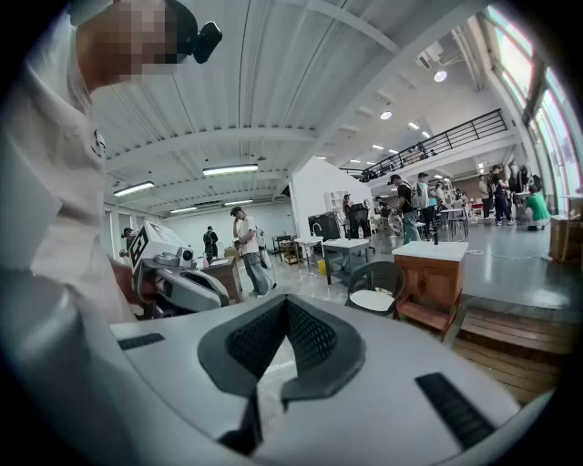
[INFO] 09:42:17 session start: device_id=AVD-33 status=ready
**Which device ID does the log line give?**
The log line gives the device ID AVD-33.

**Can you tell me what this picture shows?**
A wide fisheye view from a gripper shows a bright, high-ceilinged hall with people standing around among tables and other furniture.

**How much greater is the camera distance to the spot at <286, 206> than to the spot at <193, 180>? A rough figure will do.**
by 8 ft

**How far away from the viewer does the spot at <176, 188> sit? A rough figure will do.**
Maybe 11 ft.

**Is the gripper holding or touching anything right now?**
No, it looks empty.

**Compute the depth of the spot at <268, 151> in camera coordinates. A rough figure will do.**
Roughly 10 ft.

**Can you see whether the spot at <221, 222> or the spot at <373, 299> is farther from the camera?**
The spot at <221, 222> lies farther out.

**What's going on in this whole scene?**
Several people are standing around a large white hall with a ribbed ceiling, strip lights and an upper level with a dark railing. Tables, a dark chair and a brown wooden cabinet with a pale top stand in the middle of the space, and tall windows run along the right side. A person in a pale top is close to the camera on the left, beside a white and grey device.

